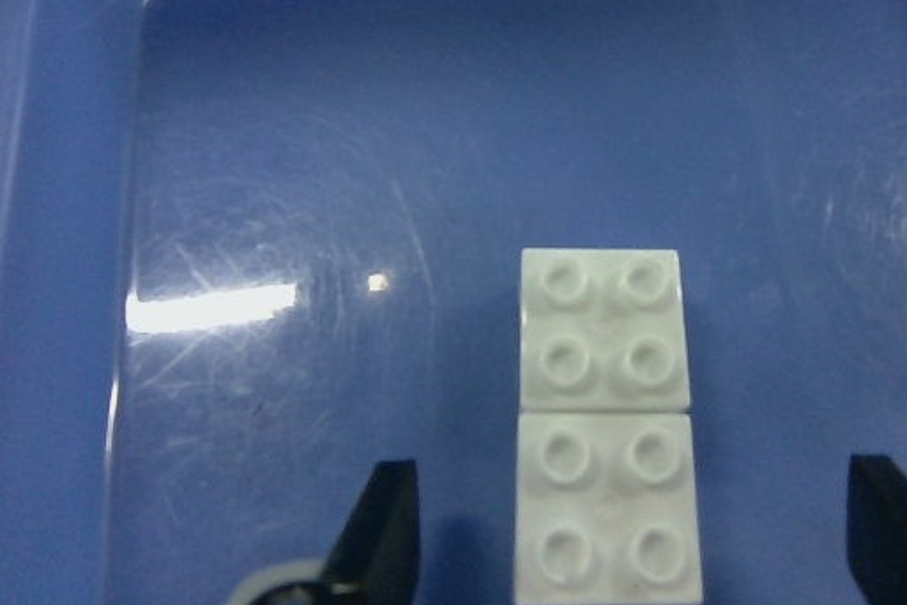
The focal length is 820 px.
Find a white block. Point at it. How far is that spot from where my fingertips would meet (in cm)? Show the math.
Where the fingertips would meet: pixel (629, 487), depth ≈ 16.0 cm
White block: pixel (607, 528), depth ≈ 14.4 cm
Ahead = object depth - fingertip depth = 14.4 - 16.0 = -1.6 cm
Right of the fingertips ≈ -0.5 cm
Down from the fingertips ≈ 0.1 cm
Straight-line distance = √(ahead² + right² + down²) = √((-1.6)² + (-0.5)² + 0.1²) = 1.7 cm
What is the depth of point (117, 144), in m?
0.19
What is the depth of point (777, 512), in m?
0.17
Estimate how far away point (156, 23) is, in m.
0.21
